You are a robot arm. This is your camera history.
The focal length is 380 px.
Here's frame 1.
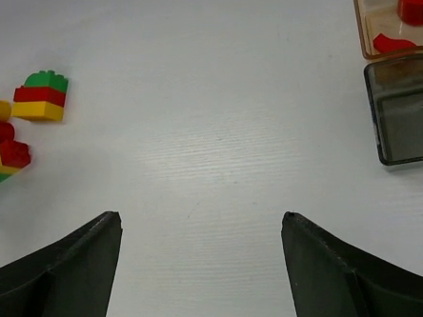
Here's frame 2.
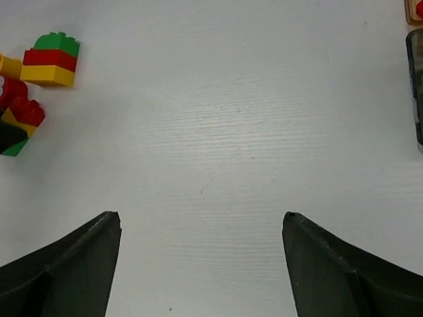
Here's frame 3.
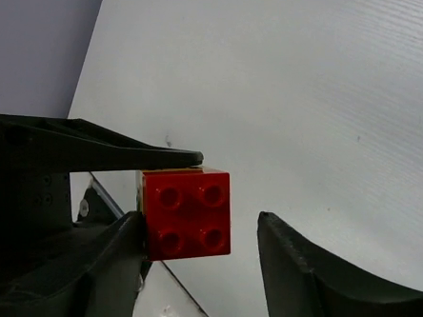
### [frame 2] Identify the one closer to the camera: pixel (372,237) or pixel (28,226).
pixel (372,237)

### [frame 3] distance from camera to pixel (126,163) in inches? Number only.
6.2

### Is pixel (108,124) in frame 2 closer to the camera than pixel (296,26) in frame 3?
No

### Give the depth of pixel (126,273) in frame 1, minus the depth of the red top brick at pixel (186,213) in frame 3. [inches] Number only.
11.1

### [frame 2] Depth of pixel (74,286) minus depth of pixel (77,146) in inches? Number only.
-14.3

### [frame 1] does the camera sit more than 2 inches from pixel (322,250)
Yes

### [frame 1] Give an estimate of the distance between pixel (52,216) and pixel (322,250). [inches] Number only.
17.6

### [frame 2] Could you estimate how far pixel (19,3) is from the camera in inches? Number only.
21.5

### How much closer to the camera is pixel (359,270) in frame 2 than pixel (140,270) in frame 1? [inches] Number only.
12.8

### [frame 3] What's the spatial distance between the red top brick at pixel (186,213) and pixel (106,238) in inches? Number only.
1.3

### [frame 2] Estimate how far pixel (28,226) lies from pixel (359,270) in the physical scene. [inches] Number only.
19.2

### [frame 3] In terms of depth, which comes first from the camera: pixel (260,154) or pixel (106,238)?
pixel (106,238)

